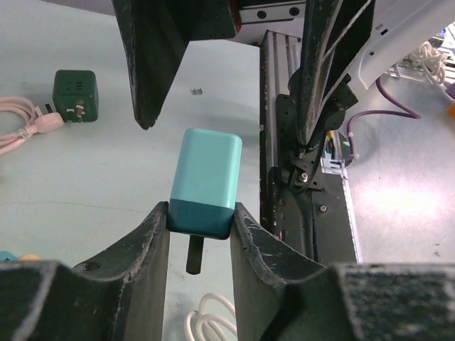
A list sorted from nearest to farthest from the camera puts the teal plug block at [205, 185] before the dark green cube socket. Is that order correct or wrong?
correct
Is it correct to say that the dark green cube socket sits nearer to the camera than the teal plug block at [205, 185]?
no
If you index the photo as a matrix with rows counted from the top, does the dark green cube socket sit in a later row than the teal plug block at [205, 185]?
no
Seen by the camera, which item is not farther right, the teal plug block at [205, 185] or the dark green cube socket?
the dark green cube socket
If this shot were displayed mirrored, like a selfie preview, is the dark green cube socket on the left or right of the teal plug block at [205, 185]?
right
Which of the dark green cube socket or the teal plug block at [205, 185] would leave less free room in a box after being packed?
the dark green cube socket
